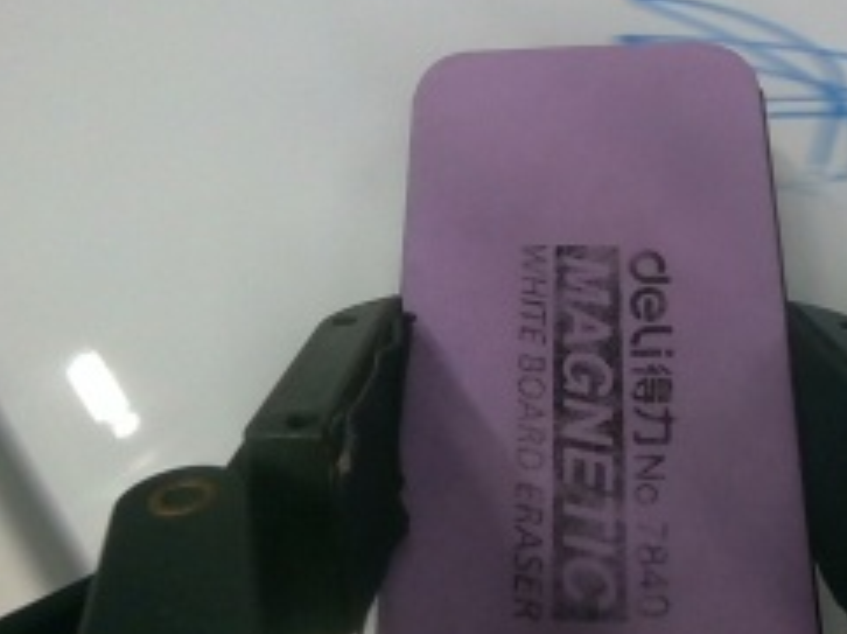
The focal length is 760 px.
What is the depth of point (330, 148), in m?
0.14
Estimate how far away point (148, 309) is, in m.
0.14
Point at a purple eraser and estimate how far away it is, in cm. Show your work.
Pixel: (600, 611)
Edge pixels: (407, 394), (789, 394)
Apparent size = 789 − 407 = 382 px
Physical size ≈ 4.3 cm
Depth = focal length × physical size / apparent size = 760 × 4.3 / 382 = 8.6 cm
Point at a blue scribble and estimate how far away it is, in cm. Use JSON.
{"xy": [796, 64], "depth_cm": 14.1}
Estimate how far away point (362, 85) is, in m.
0.15
